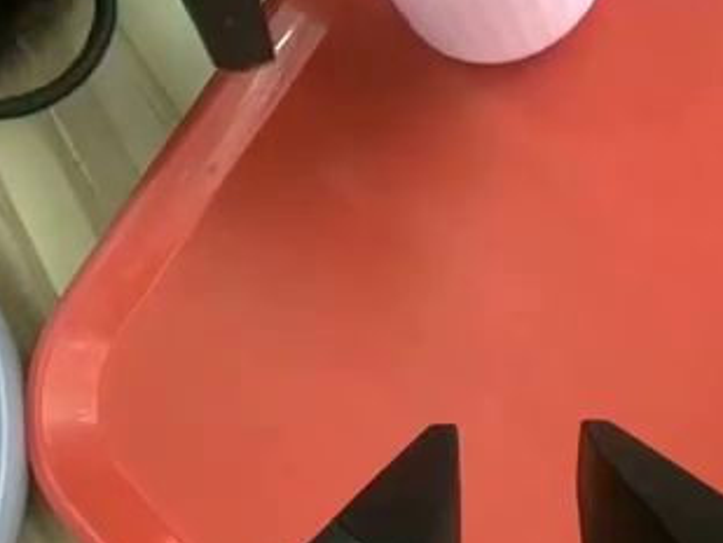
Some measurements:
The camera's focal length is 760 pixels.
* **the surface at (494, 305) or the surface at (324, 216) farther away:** the surface at (324, 216)
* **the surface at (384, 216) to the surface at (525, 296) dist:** 3 inches
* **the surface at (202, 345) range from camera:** 13 inches
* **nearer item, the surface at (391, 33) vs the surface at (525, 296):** the surface at (525, 296)
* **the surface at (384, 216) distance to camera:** 12 inches
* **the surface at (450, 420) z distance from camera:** 11 inches
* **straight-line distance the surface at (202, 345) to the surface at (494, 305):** 5 inches
